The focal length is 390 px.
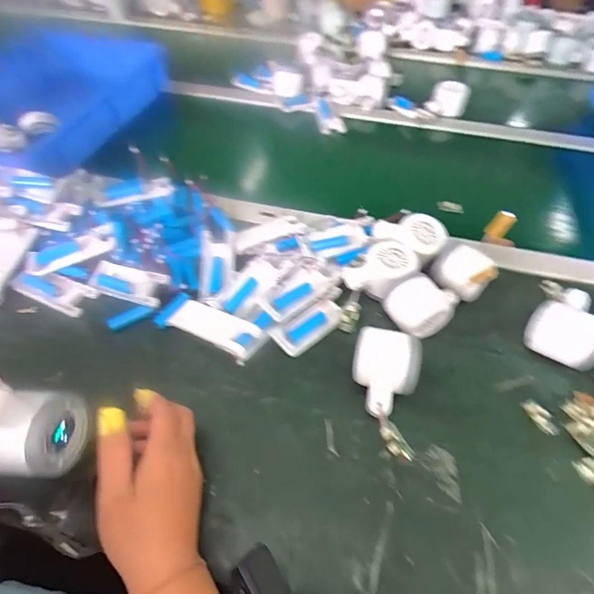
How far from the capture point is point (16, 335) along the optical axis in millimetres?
431

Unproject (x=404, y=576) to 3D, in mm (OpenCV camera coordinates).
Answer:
(85, 219, 303)

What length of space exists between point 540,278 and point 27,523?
0.604 meters

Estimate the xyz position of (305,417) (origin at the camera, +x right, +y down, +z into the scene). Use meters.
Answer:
(0.009, 0.119, 0.381)

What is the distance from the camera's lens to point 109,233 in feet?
1.574

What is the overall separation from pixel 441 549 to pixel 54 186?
1.969 ft

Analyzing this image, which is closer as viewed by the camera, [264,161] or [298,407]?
[298,407]

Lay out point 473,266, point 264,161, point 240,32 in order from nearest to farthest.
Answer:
point 473,266 → point 264,161 → point 240,32

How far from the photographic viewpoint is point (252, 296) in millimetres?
449

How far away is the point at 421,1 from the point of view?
3.211ft

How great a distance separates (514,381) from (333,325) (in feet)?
0.660

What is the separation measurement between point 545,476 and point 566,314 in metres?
0.166

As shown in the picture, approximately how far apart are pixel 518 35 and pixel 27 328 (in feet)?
3.742

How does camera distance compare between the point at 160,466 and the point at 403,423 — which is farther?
the point at 403,423

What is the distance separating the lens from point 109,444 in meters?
0.282

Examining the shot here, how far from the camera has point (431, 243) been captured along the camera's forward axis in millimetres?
463

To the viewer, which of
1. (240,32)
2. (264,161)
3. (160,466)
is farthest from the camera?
(240,32)

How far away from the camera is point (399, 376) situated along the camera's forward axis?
0.377 m

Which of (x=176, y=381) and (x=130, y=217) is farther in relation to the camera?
(x=130, y=217)

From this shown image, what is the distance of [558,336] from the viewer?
1.334 ft

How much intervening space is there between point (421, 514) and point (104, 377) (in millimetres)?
330

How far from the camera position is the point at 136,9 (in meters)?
1.103

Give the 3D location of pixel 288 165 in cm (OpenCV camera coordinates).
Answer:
(-2.0, -31.7, 92.9)
